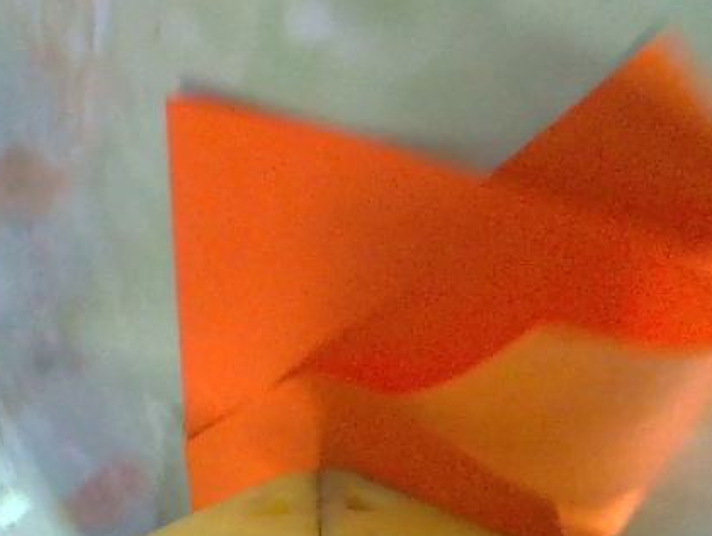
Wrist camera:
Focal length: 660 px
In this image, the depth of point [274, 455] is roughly 4.1 inches.
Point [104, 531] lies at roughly 6.9 inches from the camera.
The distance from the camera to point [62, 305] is 5.9 inches.
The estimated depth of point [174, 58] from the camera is 3.6 inches.
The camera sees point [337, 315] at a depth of 3.3 inches.
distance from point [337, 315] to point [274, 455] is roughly 1.3 inches
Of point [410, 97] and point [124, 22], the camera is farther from point [124, 22].
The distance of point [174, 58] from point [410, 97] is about 1.7 inches.
